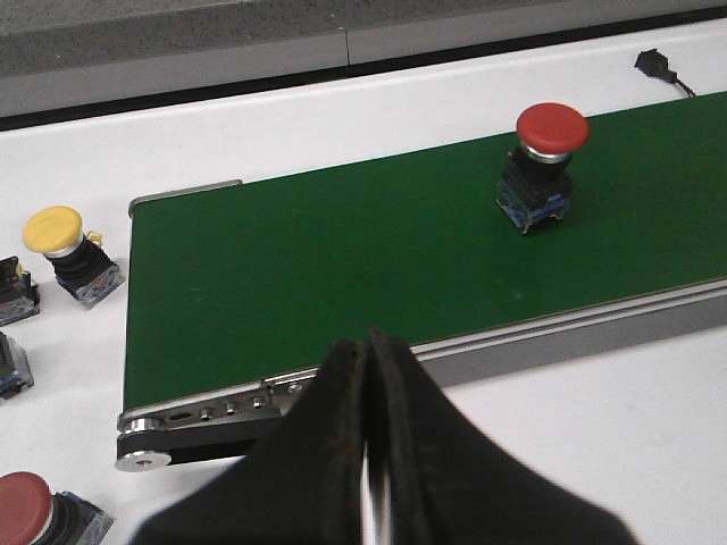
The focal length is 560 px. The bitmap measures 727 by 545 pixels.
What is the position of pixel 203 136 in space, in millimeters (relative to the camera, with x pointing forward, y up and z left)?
(519, 103, 149)

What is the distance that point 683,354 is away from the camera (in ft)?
1.230

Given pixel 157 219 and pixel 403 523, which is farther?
pixel 157 219

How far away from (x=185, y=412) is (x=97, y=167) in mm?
292

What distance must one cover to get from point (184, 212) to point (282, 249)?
76 mm

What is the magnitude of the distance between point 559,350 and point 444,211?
0.390 feet

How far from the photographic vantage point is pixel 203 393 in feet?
0.991

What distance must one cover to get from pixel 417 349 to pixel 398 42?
0.348 metres

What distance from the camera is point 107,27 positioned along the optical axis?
1.557 ft

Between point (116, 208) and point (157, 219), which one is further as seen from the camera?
point (116, 208)

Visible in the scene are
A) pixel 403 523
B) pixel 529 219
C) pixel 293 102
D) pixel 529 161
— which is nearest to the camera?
pixel 403 523

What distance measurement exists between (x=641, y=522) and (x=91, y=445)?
334mm

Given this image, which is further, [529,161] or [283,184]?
[283,184]

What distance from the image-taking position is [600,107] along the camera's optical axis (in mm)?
520

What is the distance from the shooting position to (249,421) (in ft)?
1.005

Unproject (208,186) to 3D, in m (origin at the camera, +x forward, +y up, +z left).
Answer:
(0.390, 0.042, 0.109)

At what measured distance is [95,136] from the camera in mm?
525

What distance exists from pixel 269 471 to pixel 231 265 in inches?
11.59

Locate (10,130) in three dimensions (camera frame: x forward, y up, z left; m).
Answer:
(0.539, 0.113, 0.339)

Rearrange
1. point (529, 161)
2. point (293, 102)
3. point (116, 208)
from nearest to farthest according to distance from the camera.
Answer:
point (529, 161) < point (116, 208) < point (293, 102)

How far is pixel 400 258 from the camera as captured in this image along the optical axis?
34.8 cm

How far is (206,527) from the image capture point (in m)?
0.052

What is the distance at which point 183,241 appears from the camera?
1.194 feet
